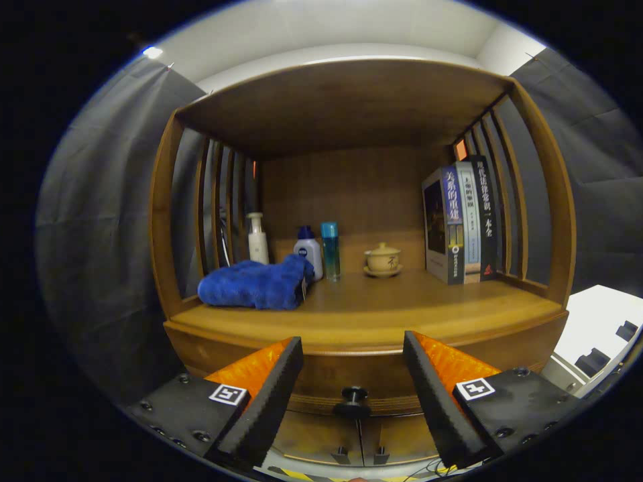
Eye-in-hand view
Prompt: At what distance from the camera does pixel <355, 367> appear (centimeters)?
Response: 16.1 centimeters

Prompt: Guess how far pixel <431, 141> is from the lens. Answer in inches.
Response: 17.9 inches

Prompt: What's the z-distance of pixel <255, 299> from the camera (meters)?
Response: 0.296 meters

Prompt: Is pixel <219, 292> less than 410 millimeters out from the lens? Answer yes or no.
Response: yes

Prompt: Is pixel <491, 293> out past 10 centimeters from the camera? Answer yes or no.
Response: yes

